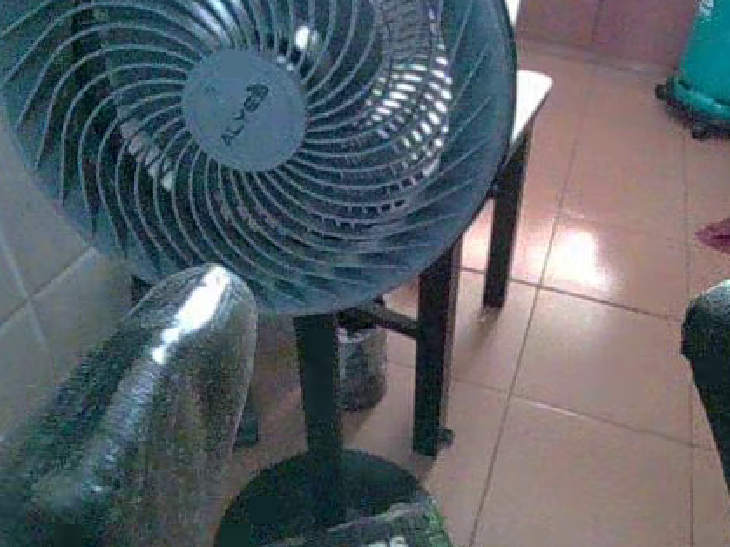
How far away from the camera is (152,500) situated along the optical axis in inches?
2.68

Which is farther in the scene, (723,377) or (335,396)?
(335,396)

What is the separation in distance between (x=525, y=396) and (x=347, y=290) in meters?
0.680

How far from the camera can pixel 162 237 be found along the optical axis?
375 millimetres

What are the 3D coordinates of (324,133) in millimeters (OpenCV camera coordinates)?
(-18, -66, 333)

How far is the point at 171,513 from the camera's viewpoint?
0.074 metres

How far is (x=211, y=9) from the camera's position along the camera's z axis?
316 mm

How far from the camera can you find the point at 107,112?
1.145 ft

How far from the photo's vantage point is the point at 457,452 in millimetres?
926

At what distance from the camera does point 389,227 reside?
0.357 m

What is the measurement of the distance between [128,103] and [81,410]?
30.6cm

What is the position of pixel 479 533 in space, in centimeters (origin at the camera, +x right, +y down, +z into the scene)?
(13.9, 31.4, 84.4)

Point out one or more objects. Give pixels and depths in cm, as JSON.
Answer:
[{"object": "blue-grey standing fan", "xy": [251, 81], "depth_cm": 31.7}]

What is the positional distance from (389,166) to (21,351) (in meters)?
0.598

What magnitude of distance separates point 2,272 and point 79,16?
0.476 m

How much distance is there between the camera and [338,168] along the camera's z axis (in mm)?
341

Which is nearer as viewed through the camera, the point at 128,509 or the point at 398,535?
the point at 128,509

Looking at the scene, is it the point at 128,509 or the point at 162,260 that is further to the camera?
the point at 162,260
